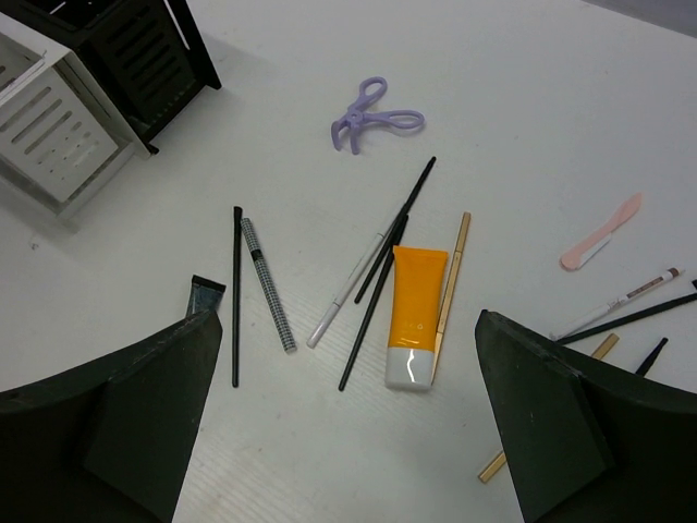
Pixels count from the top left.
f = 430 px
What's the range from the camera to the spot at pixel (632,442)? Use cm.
6.6 centimeters.
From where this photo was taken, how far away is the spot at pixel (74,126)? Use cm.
Maybe 35.7 centimeters.
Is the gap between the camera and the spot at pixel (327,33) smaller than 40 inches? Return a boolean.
true
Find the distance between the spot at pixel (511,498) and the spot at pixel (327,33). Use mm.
roughly 483 millimeters
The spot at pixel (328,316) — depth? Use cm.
Roughly 34.8 centimeters from the viewpoint.
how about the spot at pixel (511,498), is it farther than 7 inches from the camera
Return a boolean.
true
